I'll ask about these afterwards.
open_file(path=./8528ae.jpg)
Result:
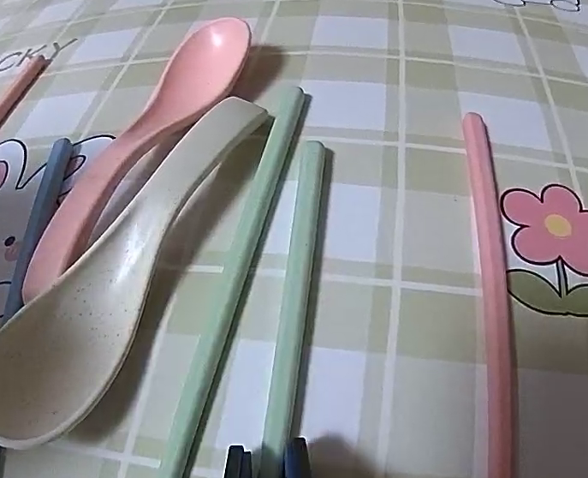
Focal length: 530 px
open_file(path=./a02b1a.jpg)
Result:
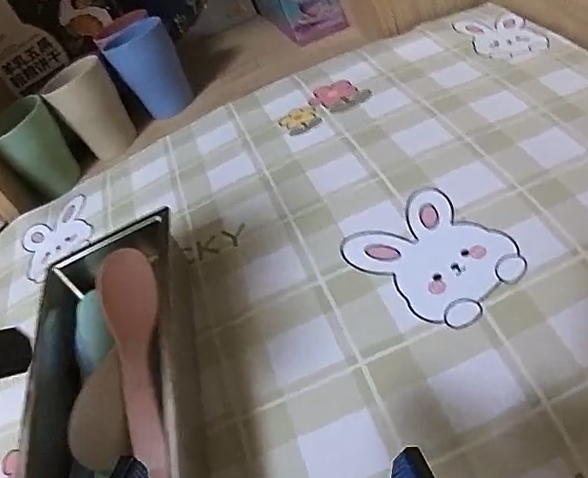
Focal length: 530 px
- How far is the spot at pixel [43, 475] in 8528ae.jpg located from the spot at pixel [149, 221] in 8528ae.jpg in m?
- About 0.080 m.
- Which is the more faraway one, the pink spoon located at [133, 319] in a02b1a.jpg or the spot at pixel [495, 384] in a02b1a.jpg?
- The pink spoon located at [133, 319] in a02b1a.jpg, by depth.
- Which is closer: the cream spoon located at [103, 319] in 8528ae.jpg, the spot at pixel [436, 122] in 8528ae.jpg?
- It looks like the cream spoon located at [103, 319] in 8528ae.jpg is nearer.
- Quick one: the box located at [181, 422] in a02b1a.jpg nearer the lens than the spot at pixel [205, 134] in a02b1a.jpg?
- Yes.
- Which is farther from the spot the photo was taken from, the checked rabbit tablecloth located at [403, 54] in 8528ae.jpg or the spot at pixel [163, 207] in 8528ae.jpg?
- Farther: the checked rabbit tablecloth located at [403, 54] in 8528ae.jpg
